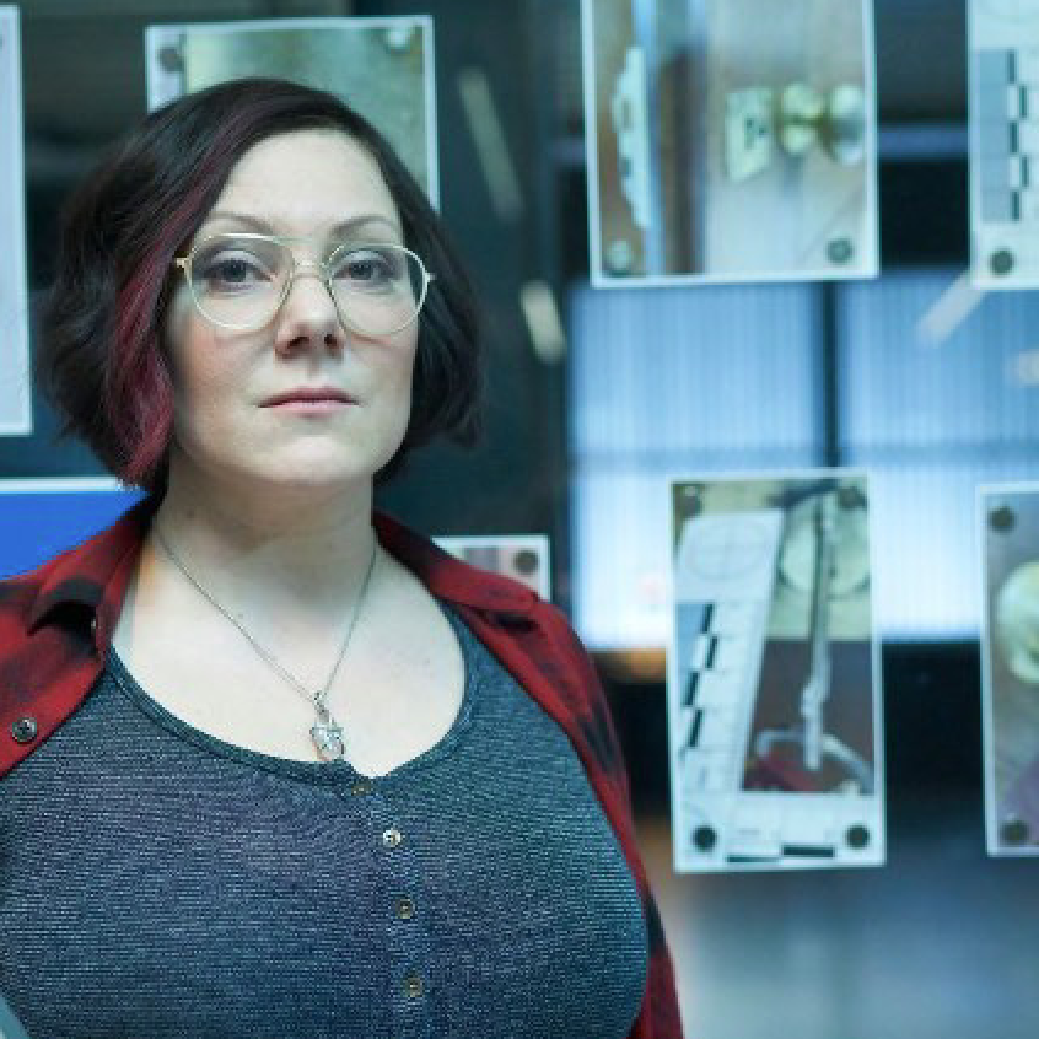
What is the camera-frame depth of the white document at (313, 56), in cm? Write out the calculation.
Opposite edges: (147, 105), (437, 100)
Real size across the view ≈ 28.3 cm
Size in pixels = √((437 - 147)² + (105 - 100)²) = 290 px
Focal length ≈ 1800 px
Depth = focal length · real size / size in pixels = 1800 · 28.3 / 290 = 175.7 cm
